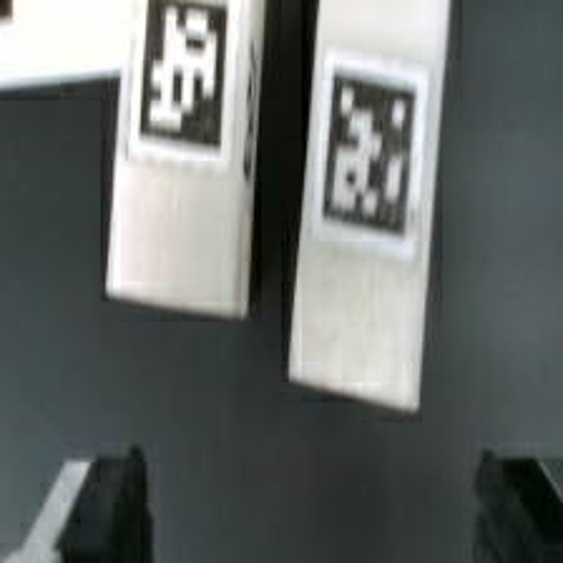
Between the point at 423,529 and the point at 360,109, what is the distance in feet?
0.248

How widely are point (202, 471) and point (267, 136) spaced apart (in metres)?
0.062

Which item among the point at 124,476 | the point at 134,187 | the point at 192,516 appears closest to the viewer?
the point at 124,476

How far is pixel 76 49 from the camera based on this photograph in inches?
4.90

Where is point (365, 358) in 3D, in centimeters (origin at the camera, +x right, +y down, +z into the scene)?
(1.8, 1.0, 9.1)

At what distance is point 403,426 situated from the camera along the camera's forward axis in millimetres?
123

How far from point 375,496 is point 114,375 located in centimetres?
8.4

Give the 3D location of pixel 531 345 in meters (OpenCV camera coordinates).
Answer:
(0.076, 0.012, 0.123)

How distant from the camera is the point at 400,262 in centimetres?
9.1

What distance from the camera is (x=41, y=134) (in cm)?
12.6

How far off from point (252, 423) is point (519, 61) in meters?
0.105

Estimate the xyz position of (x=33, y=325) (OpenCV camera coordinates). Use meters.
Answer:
(-0.079, 0.009, 0.125)

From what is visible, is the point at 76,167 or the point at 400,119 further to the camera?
the point at 76,167

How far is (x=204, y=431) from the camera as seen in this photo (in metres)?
0.123

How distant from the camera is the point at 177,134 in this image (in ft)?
0.305

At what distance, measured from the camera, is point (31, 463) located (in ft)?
0.405

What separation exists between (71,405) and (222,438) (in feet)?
0.155

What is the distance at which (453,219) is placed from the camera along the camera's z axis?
124mm

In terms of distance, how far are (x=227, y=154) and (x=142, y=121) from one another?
20mm

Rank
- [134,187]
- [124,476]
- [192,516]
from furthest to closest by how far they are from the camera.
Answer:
1. [192,516]
2. [134,187]
3. [124,476]

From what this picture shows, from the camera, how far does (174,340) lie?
124 millimetres

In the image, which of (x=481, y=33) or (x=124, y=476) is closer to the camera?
(x=124, y=476)

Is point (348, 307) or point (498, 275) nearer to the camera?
point (348, 307)
